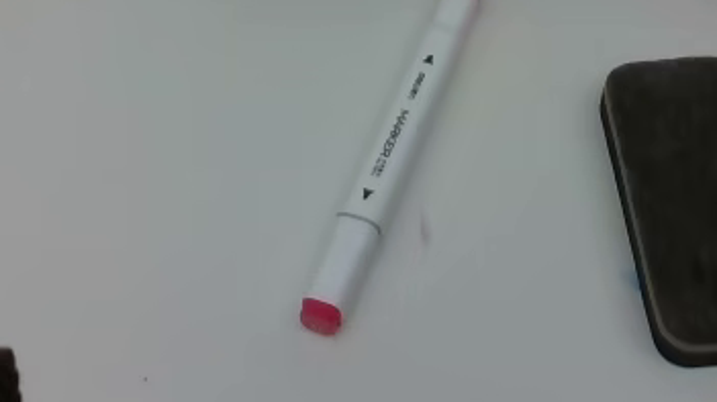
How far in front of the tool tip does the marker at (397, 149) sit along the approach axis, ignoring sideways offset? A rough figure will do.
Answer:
30 cm
